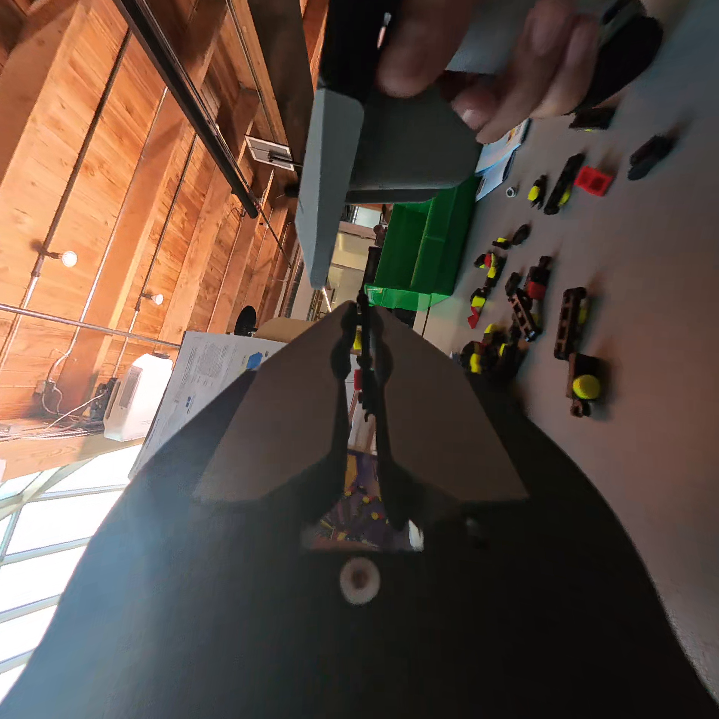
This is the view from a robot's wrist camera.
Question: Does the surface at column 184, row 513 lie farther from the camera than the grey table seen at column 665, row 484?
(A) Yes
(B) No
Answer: B

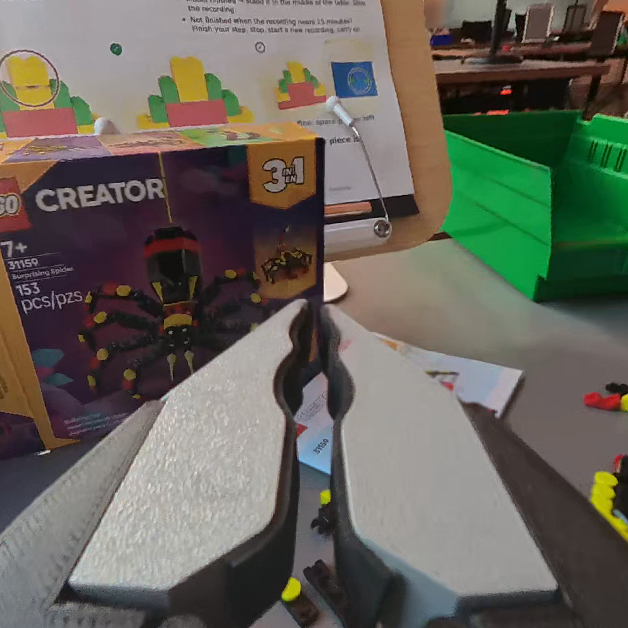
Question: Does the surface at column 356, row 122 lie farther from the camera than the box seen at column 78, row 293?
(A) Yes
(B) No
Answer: A

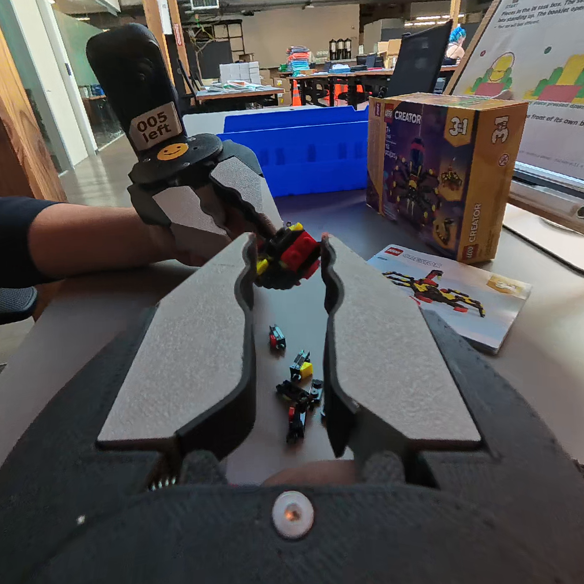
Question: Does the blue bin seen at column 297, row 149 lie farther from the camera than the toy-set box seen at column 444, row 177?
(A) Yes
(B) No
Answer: A

